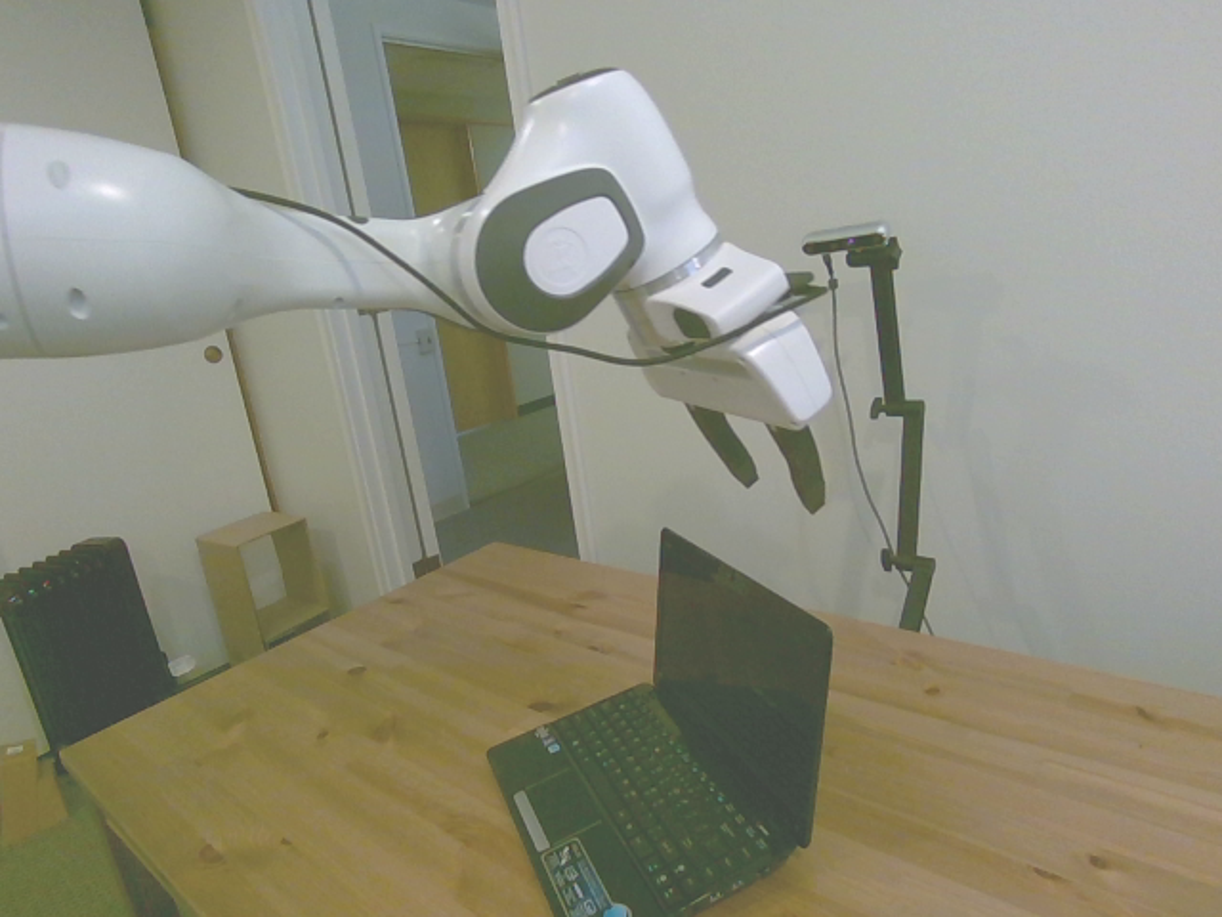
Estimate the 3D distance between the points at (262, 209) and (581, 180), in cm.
19.4
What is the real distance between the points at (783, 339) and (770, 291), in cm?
3.1
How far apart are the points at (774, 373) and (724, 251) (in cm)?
9.8
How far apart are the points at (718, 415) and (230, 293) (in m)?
0.375
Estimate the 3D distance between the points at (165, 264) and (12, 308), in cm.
6.5
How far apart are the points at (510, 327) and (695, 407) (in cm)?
21.3
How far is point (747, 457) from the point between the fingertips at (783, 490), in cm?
4.6
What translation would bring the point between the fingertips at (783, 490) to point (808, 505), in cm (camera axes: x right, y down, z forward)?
0.8, 1.0, -4.7
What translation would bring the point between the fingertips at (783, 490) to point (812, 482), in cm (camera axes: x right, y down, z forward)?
0.9, -0.8, -5.5
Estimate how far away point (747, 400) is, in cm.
52.9
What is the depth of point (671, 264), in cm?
49.4
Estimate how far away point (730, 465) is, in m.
0.650
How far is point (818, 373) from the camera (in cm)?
48.9
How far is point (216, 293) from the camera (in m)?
0.391
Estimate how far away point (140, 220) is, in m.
0.346
